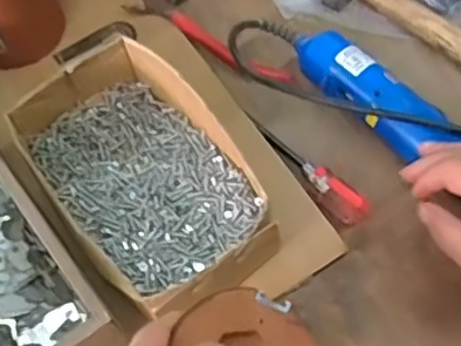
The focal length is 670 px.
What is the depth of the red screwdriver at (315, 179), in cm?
47.2
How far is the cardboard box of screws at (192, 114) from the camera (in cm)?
44.3
